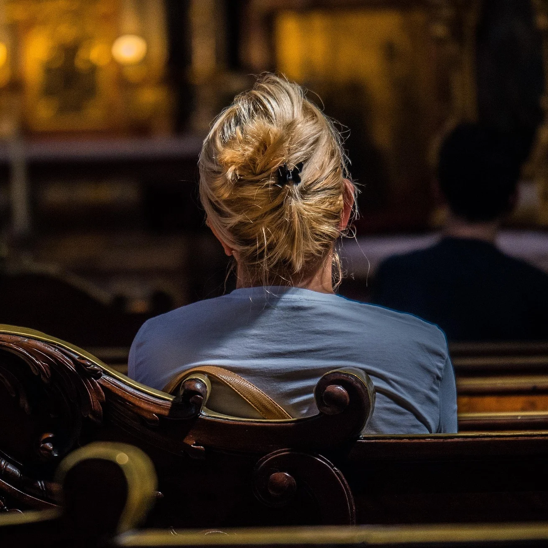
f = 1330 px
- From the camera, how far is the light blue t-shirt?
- 1.72 m.
